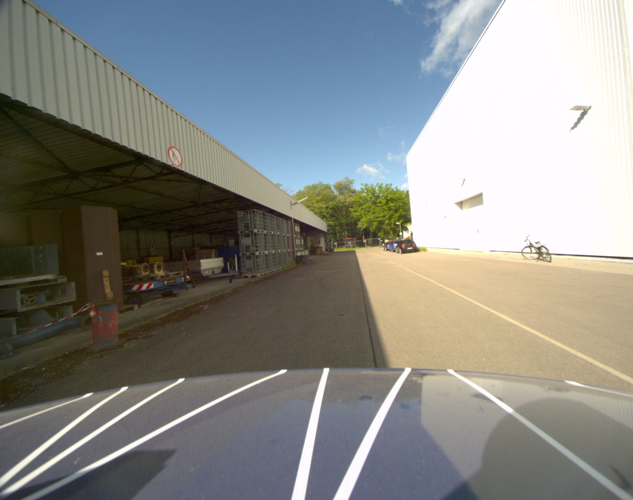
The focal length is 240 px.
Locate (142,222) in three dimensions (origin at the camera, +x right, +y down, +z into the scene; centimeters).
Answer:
(-1407, -221, 2031)

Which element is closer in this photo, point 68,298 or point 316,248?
point 68,298

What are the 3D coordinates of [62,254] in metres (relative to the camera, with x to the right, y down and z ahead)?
(-5.69, 0.09, 5.69)

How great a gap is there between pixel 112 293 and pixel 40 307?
4.18 ft

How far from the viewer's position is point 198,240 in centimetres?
3074

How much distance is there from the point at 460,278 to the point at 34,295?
1203 cm

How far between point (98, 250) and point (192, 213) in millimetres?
15139

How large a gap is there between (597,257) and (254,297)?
43.6 ft

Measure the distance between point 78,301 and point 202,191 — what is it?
33.3 ft

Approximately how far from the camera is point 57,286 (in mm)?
5180

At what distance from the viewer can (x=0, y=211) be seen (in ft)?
42.0

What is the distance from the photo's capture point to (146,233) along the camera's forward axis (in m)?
23.4

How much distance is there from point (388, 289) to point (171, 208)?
1640 centimetres

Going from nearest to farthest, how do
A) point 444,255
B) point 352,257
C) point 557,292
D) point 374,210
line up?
point 557,292 → point 444,255 → point 352,257 → point 374,210

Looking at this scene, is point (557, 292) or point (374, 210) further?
point (374, 210)

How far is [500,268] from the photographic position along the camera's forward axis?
10060 millimetres

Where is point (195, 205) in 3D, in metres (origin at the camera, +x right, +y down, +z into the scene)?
(-8.60, -3.16, 17.63)

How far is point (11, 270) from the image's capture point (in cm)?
525

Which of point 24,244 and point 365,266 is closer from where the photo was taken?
point 24,244

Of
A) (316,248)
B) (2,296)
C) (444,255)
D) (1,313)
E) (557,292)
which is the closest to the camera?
(1,313)

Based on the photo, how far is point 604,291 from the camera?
5406 millimetres

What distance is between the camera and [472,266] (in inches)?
457

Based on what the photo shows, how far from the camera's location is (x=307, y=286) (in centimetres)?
995
